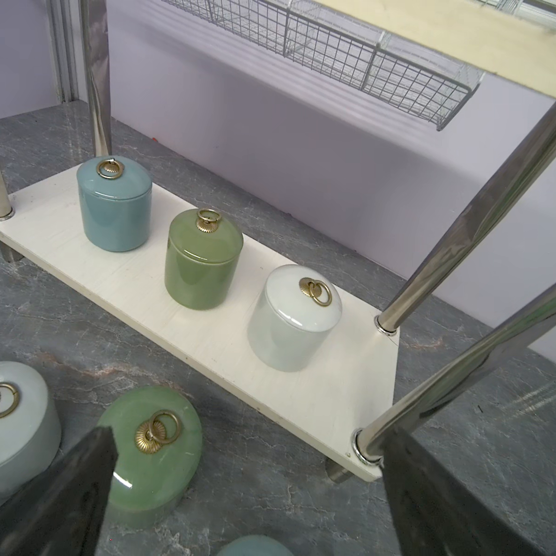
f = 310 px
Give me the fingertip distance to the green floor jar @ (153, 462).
About 6.2 in from the green floor jar @ (153, 462).
